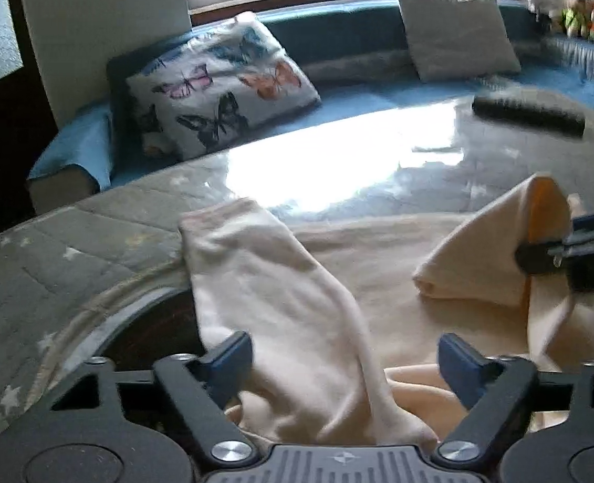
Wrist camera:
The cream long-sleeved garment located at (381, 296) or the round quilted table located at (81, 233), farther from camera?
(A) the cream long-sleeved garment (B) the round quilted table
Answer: (B) the round quilted table
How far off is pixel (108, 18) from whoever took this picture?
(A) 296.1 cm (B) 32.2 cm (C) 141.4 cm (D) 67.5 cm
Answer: (C) 141.4 cm
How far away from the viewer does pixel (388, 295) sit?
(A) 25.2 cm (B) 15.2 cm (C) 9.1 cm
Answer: (A) 25.2 cm
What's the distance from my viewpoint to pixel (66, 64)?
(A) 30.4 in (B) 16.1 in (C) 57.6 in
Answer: (C) 57.6 in
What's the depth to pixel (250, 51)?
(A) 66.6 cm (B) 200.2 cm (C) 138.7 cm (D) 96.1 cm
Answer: (C) 138.7 cm
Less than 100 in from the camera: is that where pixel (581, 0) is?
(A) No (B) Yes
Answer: (B) Yes
